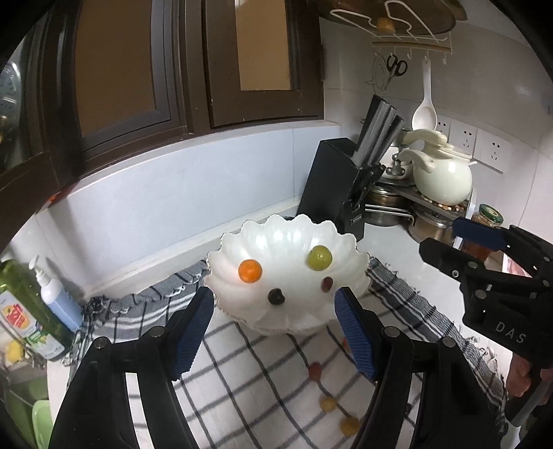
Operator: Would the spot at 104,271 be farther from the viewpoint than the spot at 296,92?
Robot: no
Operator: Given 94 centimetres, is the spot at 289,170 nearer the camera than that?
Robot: yes
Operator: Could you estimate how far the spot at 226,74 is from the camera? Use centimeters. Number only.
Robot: 36.2
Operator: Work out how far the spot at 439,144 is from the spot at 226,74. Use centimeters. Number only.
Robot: 47.0
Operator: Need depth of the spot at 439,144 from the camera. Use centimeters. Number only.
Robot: 29.6
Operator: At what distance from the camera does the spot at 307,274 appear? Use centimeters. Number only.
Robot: 40.2
